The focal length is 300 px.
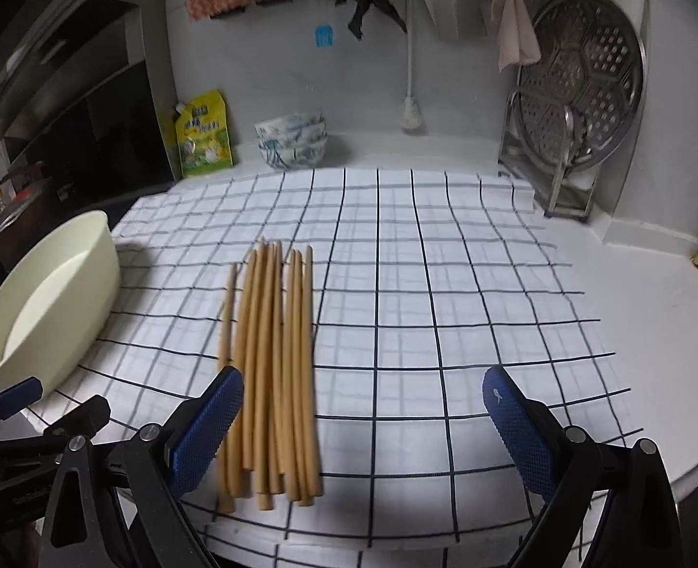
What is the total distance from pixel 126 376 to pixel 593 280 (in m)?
0.480

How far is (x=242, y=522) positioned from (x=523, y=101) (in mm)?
635

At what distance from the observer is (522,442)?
0.222 feet

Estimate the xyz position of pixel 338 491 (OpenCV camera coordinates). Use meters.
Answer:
(-0.008, 0.119, 0.141)

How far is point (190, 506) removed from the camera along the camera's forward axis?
0.418 feet

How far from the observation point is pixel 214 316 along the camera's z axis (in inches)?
9.83

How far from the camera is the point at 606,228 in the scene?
0.959ft

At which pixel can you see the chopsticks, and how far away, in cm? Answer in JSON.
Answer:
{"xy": [275, 351], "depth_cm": 21.3}

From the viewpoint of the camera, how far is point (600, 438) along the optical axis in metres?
0.133

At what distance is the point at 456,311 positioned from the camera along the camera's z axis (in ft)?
0.775

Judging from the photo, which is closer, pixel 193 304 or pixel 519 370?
pixel 519 370

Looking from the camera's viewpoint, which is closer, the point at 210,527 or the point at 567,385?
the point at 210,527

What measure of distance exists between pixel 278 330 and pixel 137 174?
57.9 cm

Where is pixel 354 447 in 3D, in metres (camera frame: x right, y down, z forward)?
(0.002, 0.099, 0.162)

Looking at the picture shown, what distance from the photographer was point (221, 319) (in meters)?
0.246

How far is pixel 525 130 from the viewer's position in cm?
38.7

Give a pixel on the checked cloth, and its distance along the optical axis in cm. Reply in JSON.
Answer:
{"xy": [411, 264], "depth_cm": 28.4}

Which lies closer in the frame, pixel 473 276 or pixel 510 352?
pixel 510 352

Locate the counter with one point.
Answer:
(653, 312)

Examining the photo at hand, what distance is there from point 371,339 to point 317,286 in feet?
0.250
